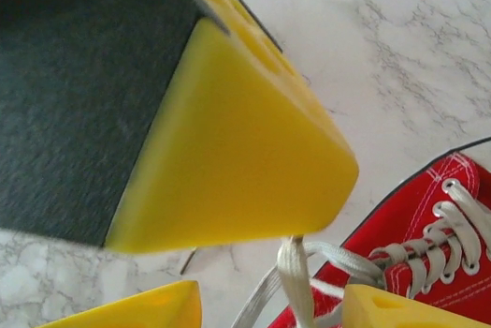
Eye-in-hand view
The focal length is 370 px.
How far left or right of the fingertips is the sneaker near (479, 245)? 0.100 meters to the right
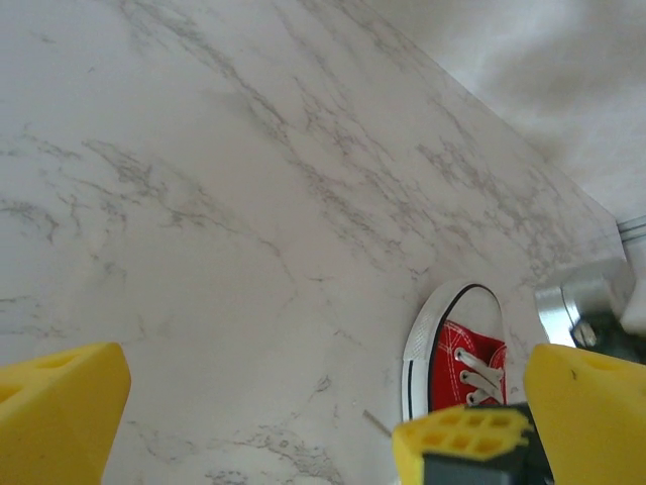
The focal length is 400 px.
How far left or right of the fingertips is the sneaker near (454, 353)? 0.095 meters to the right
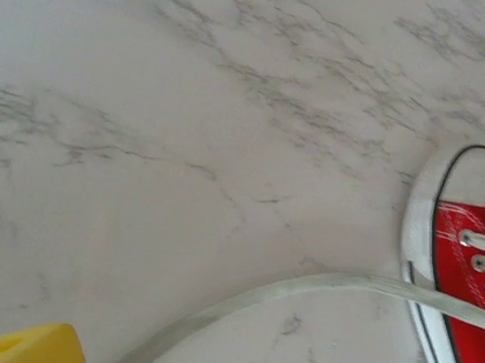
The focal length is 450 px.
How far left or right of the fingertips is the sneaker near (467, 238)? 0.093 meters to the right
